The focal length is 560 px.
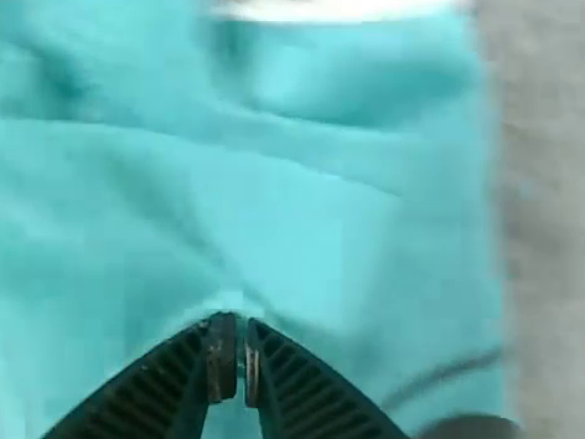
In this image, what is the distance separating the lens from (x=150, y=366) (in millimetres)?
108

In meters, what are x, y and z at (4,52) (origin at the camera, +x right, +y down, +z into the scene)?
(-0.063, -0.037, 0.122)

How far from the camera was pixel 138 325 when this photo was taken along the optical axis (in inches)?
5.17

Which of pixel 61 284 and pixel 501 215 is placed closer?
pixel 61 284

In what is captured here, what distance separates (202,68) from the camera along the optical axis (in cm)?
12.9

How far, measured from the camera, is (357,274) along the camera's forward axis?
13.7 centimetres

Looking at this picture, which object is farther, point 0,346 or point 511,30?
point 511,30

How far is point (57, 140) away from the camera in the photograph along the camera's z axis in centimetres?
12.5

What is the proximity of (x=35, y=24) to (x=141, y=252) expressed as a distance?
0.181ft

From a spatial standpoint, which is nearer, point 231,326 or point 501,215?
point 231,326

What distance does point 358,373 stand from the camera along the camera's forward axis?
0.140 meters

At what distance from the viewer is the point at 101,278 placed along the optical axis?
0.129m

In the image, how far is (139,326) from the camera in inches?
5.17

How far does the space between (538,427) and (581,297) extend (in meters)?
0.046

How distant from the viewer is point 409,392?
0.144 metres

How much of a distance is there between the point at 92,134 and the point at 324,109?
0.177 feet

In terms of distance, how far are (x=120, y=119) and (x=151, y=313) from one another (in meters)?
0.046

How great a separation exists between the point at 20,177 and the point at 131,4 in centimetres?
4.6

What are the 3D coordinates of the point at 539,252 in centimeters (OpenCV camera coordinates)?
(7.5, 1.0, 17.7)

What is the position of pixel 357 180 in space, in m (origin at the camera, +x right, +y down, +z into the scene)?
(0.015, -0.009, 0.136)

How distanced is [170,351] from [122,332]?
0.076ft
